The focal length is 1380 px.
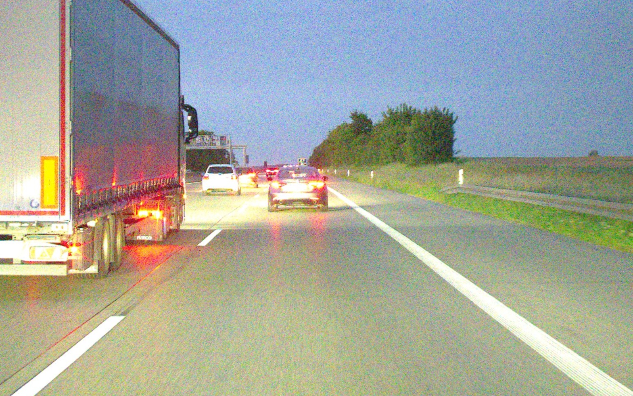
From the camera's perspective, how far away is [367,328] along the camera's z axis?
1311 cm

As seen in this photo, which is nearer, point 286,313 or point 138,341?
point 138,341

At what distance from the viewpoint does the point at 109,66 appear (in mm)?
17087

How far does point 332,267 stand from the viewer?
20.8 meters

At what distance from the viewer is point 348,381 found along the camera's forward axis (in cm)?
998

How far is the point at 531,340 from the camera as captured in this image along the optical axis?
1212 cm

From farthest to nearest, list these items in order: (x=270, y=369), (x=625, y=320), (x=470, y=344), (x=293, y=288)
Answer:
(x=293, y=288)
(x=625, y=320)
(x=470, y=344)
(x=270, y=369)

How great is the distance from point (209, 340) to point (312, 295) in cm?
421

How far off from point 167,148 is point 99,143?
769cm

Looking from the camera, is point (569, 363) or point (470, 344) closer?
point (569, 363)

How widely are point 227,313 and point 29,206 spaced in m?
2.32

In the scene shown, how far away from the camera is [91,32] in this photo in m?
15.8

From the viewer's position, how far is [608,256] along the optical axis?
74.3ft

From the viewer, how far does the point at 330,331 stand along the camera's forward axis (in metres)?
12.8

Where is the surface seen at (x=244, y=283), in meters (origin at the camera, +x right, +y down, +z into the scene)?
(-0.94, 1.11, 17.95)

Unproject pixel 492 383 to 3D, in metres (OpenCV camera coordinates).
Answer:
(1.24, 1.30, 9.78)

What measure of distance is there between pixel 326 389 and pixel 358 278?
9063 mm

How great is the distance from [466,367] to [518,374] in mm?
498

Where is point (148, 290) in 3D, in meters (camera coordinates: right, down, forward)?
(-2.08, 1.13, 17.08)

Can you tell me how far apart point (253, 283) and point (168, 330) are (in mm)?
5079

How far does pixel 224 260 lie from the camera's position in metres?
22.2

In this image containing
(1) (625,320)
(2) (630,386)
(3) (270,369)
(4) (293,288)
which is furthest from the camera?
(4) (293,288)

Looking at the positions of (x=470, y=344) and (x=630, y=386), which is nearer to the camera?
(x=630, y=386)
